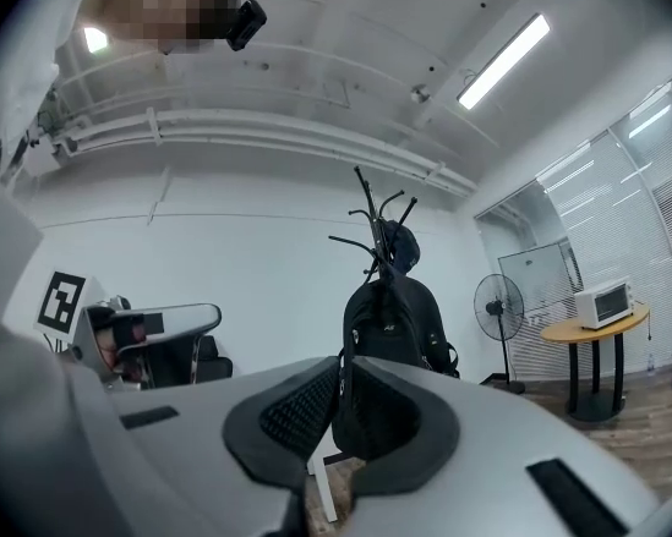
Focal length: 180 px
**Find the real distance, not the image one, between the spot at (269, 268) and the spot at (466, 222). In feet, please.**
approx. 8.8 ft

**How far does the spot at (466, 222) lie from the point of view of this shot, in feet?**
approx. 7.6 ft

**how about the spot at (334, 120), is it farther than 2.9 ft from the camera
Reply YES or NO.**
YES

